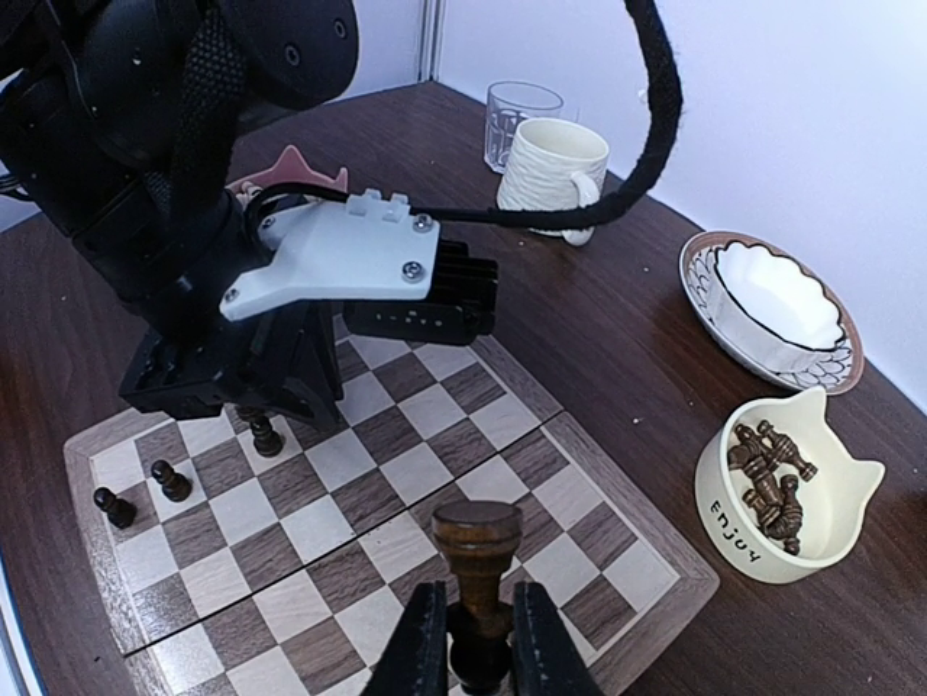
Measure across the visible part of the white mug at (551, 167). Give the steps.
Real span ≈ 8.8 cm
Opposite edges: (508, 159), (602, 178)
Span in the image = √((602 − 508)² + (178 − 159)²) = 96 px
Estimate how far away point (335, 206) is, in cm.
17.2
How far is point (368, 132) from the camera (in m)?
0.569
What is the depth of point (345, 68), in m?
0.107
